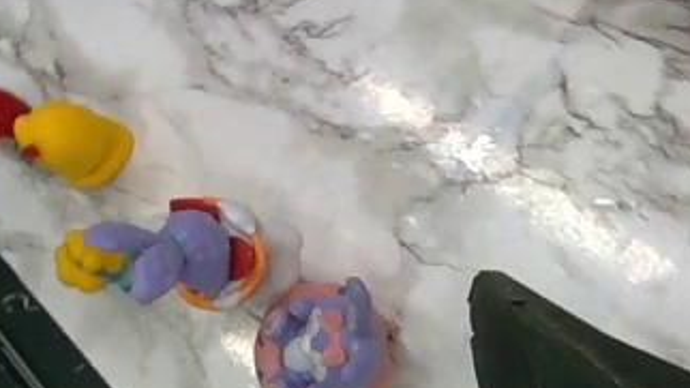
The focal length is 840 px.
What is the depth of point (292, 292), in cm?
36.9
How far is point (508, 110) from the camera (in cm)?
36.4
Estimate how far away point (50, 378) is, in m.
0.441
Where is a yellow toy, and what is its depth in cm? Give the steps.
Pixel: (71, 140)
Endpoints: (36, 161), (60, 102)
Size in the image = sqrt((60 - 36)**2 + (161 - 102)**2) = 64 px
Real size ~ 3.2 cm
Distance = focal length * real size / size in the image = 840 * 3.2 / 64 = 42.0 cm
